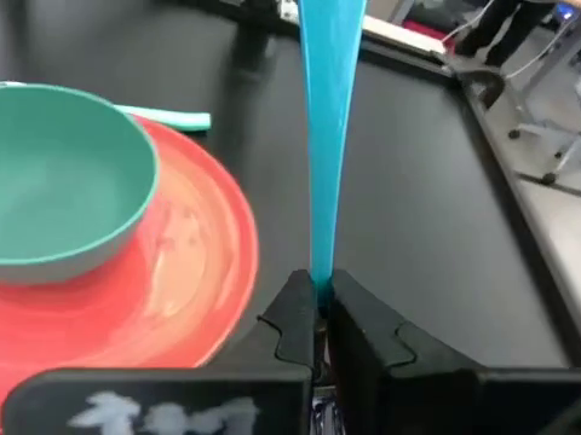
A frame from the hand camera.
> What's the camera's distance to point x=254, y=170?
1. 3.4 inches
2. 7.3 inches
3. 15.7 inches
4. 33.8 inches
3
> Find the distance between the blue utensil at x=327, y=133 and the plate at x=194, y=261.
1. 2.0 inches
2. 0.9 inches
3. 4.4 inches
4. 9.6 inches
4
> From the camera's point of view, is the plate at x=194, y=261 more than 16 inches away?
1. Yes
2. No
2
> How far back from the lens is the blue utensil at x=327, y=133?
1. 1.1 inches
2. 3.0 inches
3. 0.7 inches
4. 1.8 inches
2
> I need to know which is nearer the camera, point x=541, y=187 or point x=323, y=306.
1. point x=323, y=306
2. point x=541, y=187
1
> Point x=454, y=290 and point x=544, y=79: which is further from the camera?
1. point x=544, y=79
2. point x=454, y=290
1
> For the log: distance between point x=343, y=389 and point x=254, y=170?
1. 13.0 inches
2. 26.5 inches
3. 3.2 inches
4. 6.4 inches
1
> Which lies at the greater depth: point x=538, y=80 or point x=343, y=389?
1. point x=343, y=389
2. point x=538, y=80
2
